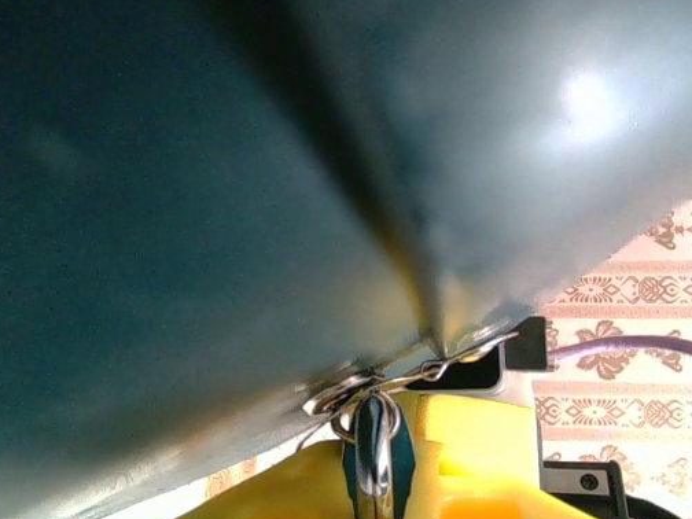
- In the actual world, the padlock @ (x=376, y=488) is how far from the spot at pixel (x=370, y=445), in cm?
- 0.6cm
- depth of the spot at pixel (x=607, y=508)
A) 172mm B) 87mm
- A) 172mm
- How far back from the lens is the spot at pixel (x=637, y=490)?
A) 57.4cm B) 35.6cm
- A) 57.4cm
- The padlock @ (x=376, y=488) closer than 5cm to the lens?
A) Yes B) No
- B) No
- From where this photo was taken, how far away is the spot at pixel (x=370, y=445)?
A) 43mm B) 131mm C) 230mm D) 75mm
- D) 75mm
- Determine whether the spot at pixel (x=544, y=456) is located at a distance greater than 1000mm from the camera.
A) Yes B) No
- B) No
